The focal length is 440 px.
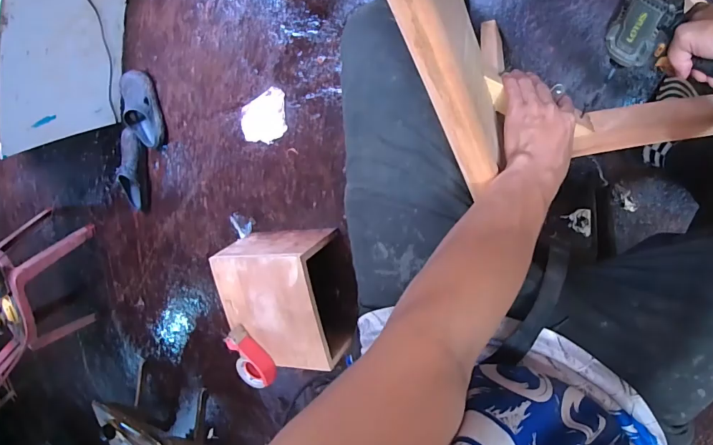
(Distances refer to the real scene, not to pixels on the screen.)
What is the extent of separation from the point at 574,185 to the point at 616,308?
54.6cm

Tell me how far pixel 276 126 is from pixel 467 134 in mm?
851

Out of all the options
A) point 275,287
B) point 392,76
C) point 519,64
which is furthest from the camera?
point 275,287

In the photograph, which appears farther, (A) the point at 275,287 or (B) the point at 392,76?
(A) the point at 275,287

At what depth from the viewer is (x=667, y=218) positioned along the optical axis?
0.797m

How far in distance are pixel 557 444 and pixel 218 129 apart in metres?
1.199

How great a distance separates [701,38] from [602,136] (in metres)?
0.230

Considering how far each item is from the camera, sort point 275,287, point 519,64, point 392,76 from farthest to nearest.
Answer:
point 275,287
point 519,64
point 392,76

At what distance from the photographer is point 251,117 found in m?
1.180

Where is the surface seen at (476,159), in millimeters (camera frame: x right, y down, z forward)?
(108, -59, 388)

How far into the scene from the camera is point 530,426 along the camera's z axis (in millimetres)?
271

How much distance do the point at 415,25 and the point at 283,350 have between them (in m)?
0.974

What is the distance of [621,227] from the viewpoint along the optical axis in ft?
2.792

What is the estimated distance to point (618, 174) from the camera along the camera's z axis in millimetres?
811

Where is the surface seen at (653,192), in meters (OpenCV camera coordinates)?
(0.636, -0.079, 0.798)

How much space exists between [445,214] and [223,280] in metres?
0.835

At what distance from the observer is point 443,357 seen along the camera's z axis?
24.5cm

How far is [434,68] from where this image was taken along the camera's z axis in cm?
32.9

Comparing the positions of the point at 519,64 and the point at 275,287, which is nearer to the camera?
the point at 519,64

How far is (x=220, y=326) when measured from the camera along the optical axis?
60.12 inches

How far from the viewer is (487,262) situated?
292 mm

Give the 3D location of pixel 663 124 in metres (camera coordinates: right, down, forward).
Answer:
(0.385, -0.139, 0.457)
